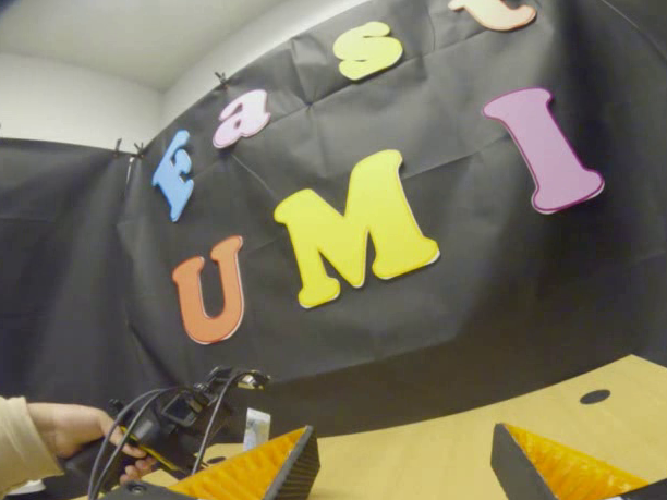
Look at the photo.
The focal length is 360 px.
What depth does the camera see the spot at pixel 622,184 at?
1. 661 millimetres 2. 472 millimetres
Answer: 2. 472 millimetres
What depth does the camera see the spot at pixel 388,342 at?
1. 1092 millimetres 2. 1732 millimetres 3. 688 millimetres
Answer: 3. 688 millimetres
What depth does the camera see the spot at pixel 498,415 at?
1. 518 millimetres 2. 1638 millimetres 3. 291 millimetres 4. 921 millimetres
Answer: 1. 518 millimetres
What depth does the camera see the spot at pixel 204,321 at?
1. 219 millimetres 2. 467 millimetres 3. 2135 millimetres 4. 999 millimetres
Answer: 4. 999 millimetres
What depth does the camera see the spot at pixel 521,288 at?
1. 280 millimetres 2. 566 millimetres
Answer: 2. 566 millimetres
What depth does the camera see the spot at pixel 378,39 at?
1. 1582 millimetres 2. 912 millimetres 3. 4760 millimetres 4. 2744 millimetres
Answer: 2. 912 millimetres
